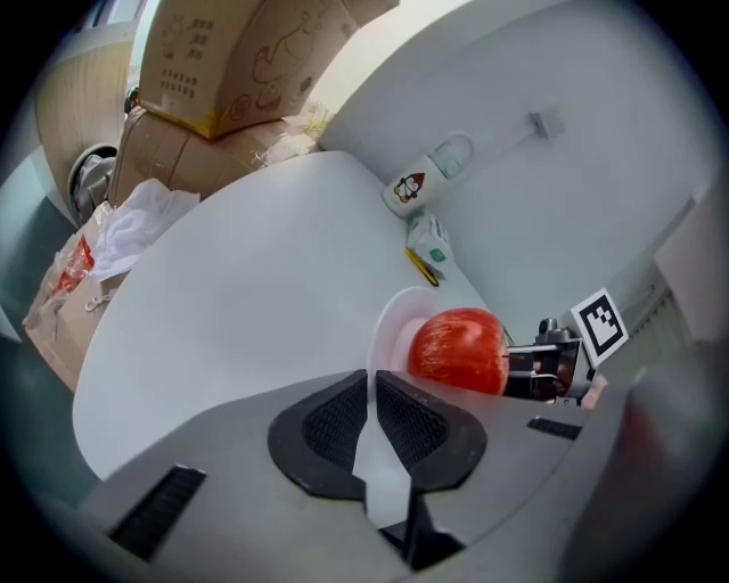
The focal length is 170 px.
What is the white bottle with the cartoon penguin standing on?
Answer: The white table.
Does the apple at pixel (x=459, y=350) lie farther from the camera than the point at (x=497, y=167)? Return a boolean.
Answer: false
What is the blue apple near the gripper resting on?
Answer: The apple is red, and it's on a pale dish.
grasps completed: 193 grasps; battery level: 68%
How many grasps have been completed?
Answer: 193 grasps have been completed.
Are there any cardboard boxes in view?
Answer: Yes, there are cardboard boxes near the table.
